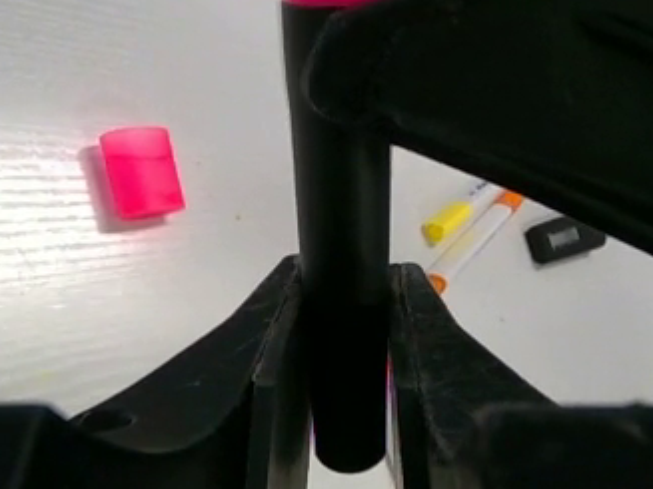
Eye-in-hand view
Depth estimate for the small pink cap at 140,162, please. Answer in centimetres. about 27.4 cm
width check, the small pink cap at 140,162 vs 1 cm: is it wider yes
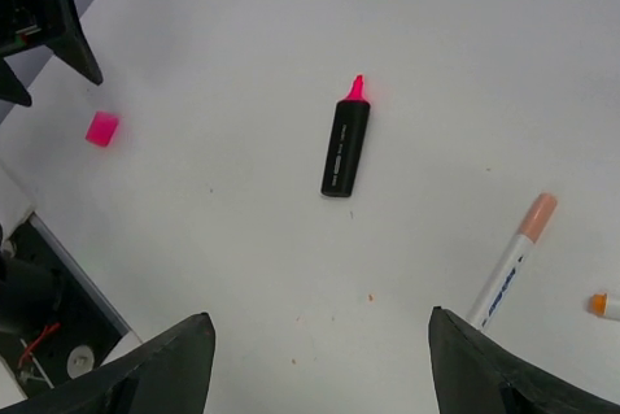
Depth estimate for the highlighter at 352,116, please. Answer in centimetres. about 38.0 cm
width check, the highlighter at 352,116 vs 1 cm: is it wider yes
